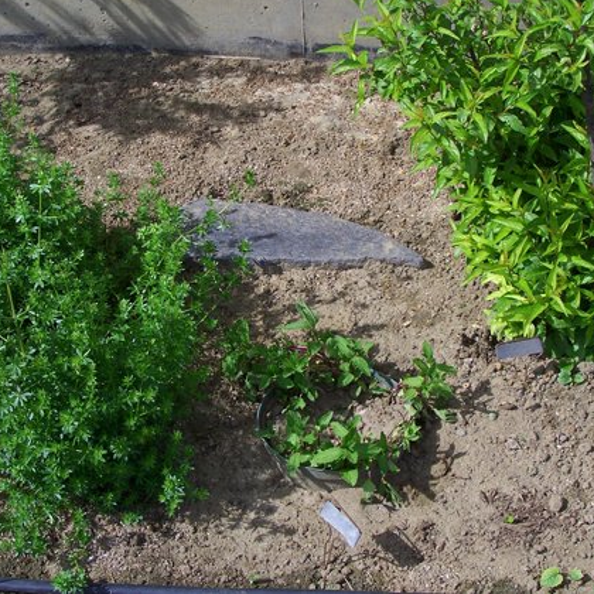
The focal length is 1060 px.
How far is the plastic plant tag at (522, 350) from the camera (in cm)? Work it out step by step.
Opposite edges: (494, 352), (543, 345)
Real size ~ 19.1 cm
Size in pixels = sqrt((543 - 494)**2 + (352 - 345)**2) = 49 px
Distance from the camera = focal length * real size / size in pixels = 1060 * 19.1 / 49 = 413.2 cm
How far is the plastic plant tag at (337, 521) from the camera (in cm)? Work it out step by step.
Opposite edges: (321, 505), (358, 542)
Real size ~ 18.8 cm
Size in pixels = sqrt((358 - 321)**2 + (542 - 505)**2) = 52 px
Distance from the camera = focal length * real size / size in pixels = 1060 * 18.8 / 52 = 383.2 cm
